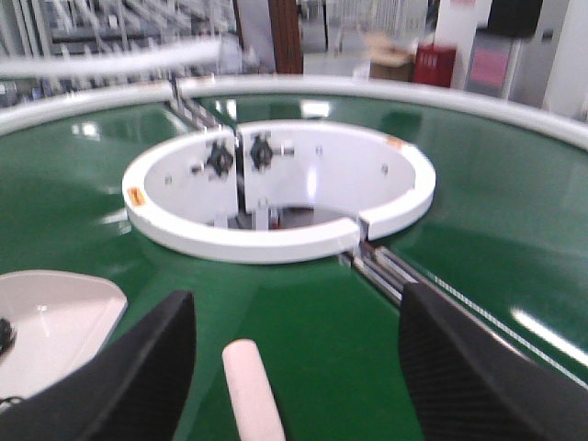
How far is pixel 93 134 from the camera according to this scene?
1.225 m

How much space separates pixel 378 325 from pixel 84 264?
45.2cm

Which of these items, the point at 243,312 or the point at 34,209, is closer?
the point at 243,312

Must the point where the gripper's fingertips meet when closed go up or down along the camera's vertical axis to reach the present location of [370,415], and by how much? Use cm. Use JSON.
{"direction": "down", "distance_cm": 19.2}

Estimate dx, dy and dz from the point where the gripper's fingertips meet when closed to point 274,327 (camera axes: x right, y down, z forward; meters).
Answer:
(-0.026, 0.130, 0.467)

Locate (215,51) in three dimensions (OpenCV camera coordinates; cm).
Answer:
(-33.3, -63.9, 192.2)

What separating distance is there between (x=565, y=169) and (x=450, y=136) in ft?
0.985

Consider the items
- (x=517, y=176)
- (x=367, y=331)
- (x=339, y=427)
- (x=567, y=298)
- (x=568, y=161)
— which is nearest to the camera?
(x=339, y=427)

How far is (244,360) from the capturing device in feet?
1.536

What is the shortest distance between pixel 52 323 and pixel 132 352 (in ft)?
1.931

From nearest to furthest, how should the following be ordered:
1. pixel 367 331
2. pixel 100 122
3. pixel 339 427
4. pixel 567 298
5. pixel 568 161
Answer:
pixel 339 427
pixel 367 331
pixel 567 298
pixel 568 161
pixel 100 122

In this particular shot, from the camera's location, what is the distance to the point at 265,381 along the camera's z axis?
0.449m

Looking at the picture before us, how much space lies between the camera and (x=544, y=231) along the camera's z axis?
32.04 inches

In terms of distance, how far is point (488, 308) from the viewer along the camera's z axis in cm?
63.0

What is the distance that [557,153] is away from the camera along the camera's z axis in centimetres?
115.3

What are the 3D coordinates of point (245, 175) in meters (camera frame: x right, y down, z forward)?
(-0.129, -0.073, 1.199)

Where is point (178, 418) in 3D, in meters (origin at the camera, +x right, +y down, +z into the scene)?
(-0.026, 0.048, 0.101)

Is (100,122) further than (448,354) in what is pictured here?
Yes

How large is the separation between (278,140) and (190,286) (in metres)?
0.615

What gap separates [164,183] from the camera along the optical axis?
39.57 inches

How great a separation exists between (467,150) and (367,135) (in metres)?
0.267

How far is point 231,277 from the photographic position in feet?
2.226

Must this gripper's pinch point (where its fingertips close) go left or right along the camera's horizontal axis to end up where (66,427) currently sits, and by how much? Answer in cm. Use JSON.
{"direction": "left", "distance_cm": 2.9}

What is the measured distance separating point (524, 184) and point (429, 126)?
410 millimetres

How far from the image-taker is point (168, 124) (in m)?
1.315

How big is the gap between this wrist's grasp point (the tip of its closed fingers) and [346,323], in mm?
499

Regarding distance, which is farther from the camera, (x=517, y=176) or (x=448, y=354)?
(x=517, y=176)
